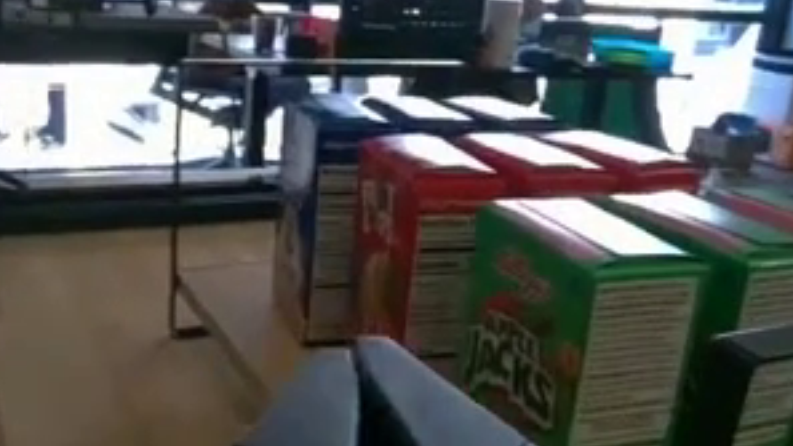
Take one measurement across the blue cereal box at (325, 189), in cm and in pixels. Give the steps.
Physical size: about 12.8 cm
Edges: (294, 333), (346, 98)
Apparent size = sqrt((346 - 294)^2 + (333 - 98)^2) = 241 px
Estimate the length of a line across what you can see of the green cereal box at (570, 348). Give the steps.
Physical size: about 7.3 cm
Edges: (468, 328), (680, 371)
Apparent size = sqrt((680 - 468)^2 + (371 - 328)^2) = 216 px
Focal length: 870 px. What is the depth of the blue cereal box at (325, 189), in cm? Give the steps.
Distance = focal length * physical size / apparent size = 870 * 12.8 / 241 = 46.2 cm
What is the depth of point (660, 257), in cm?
26.9
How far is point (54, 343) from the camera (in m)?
0.553
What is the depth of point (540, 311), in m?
0.286
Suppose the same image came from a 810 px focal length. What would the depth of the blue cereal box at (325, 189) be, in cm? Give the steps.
Distance = focal length * physical size / apparent size = 810 * 12.8 / 241 = 43.0 cm
